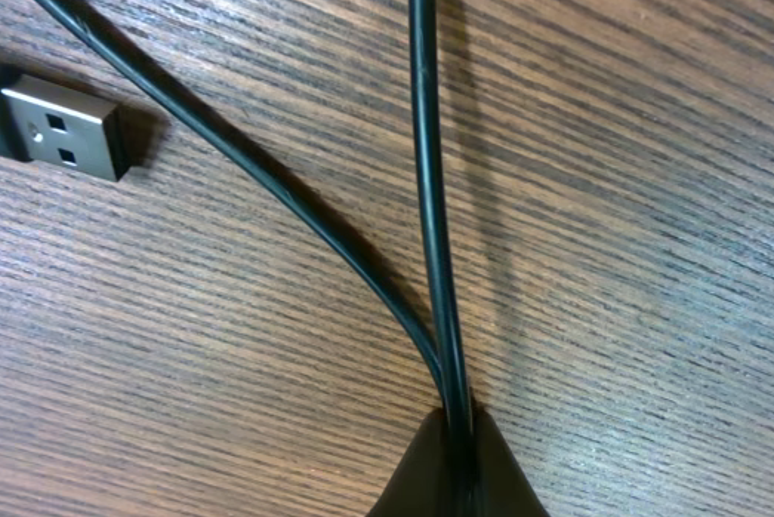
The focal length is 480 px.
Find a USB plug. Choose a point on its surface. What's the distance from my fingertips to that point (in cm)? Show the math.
Where the fingertips would meet: pixel (458, 434), depth ≈ 9.5 cm
USB plug: pixel (55, 125), depth ≈ 7.0 cm
Ahead = object depth - fingertip depth = 7.0 - 9.5 = -2.5 cm
Right of the fingertips ≈ -5.9 cm
Down from the fingertips ≈ -5.4 cm
Distance = sqrt(ahead^2 + right^2 + down^2) = sqrt((-2.5)^2 + (-5.9)^2 + (-5.4)^2) = 8.4 cm
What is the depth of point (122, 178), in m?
0.08
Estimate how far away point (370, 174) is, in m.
0.08
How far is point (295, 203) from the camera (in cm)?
7.7
